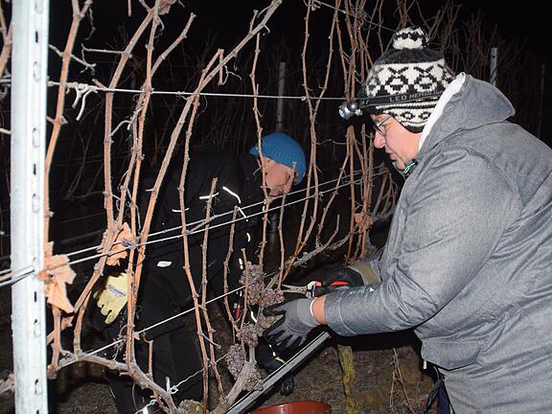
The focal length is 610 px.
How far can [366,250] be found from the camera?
10.1 ft

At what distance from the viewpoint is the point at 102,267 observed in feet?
4.62

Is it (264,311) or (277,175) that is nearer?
(264,311)

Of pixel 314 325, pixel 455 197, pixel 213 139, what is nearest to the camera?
pixel 455 197

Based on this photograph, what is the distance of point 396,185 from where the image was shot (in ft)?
11.1

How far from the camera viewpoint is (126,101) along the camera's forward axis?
20.2 feet

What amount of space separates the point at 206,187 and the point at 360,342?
2128 millimetres

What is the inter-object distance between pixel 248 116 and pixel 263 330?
501cm

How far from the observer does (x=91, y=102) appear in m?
6.36

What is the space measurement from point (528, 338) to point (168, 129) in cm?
559

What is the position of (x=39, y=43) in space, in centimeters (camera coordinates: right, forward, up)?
(-42, 112, 29)

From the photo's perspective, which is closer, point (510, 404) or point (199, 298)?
point (510, 404)

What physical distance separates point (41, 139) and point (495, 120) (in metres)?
1.12

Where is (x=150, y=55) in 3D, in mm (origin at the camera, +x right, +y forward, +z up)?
(-281, 1397, 342)

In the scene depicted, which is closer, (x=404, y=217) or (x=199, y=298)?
(x=404, y=217)

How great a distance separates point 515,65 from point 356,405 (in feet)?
18.2

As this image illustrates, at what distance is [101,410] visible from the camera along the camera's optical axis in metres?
3.48

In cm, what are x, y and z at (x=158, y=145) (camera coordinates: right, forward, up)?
(-120, 633, 63)

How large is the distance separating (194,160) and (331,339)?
1.77 meters

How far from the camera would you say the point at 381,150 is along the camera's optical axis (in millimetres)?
3517

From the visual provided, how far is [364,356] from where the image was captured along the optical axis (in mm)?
4217

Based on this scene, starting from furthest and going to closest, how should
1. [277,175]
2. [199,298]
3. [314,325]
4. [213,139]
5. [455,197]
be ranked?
[213,139] → [199,298] → [277,175] → [314,325] → [455,197]

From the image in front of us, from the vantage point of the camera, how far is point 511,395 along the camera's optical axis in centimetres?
163
